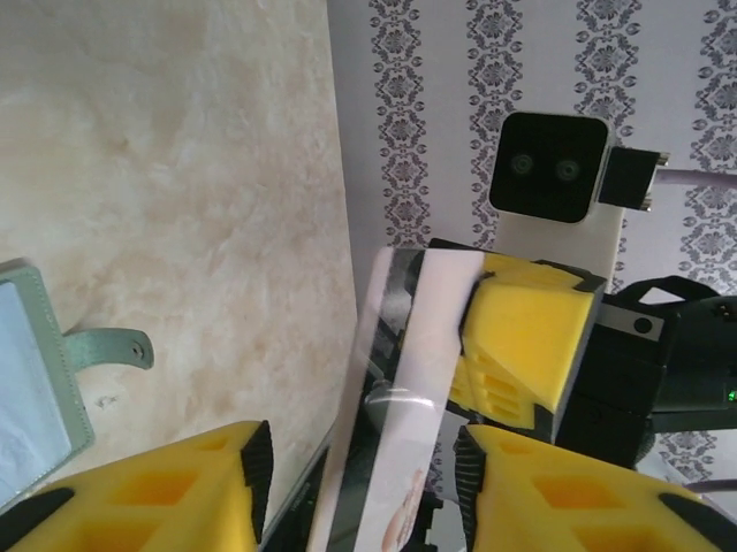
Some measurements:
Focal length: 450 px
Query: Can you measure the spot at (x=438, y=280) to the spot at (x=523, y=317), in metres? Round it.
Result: 0.03m
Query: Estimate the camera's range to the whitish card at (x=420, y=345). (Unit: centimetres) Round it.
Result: 11cm
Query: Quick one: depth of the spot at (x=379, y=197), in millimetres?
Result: 694mm
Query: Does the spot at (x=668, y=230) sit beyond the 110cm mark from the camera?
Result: No
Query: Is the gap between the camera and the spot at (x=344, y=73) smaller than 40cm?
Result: No
